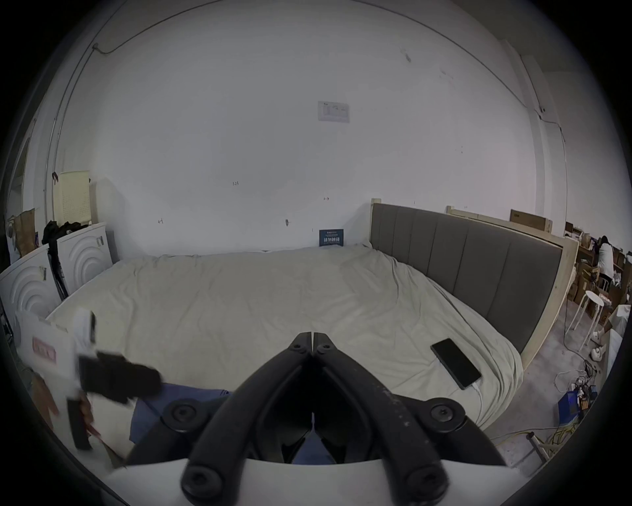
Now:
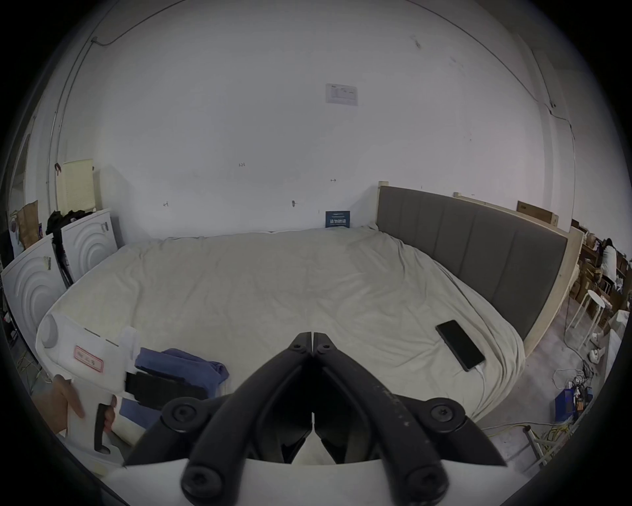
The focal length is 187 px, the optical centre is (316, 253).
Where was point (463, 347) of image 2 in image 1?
[459, 366]
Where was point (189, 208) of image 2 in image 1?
[183, 226]
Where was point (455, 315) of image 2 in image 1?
[450, 333]
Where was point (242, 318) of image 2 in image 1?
[235, 341]
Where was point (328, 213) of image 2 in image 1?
[321, 232]
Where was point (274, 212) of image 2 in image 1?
[267, 231]
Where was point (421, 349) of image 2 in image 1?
[416, 370]
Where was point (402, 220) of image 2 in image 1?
[395, 237]
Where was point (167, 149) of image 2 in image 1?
[162, 165]
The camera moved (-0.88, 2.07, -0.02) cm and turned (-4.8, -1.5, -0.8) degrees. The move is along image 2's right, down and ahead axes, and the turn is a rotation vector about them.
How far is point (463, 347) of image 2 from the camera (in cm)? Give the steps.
Same point in image 1: (459, 366)
Lens distortion: too large to triangulate
Depth ≈ 32.1 cm
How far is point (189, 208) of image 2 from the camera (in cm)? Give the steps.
Same point in image 1: (183, 226)
Lens distortion: too large to triangulate
Depth ≈ 111.1 cm
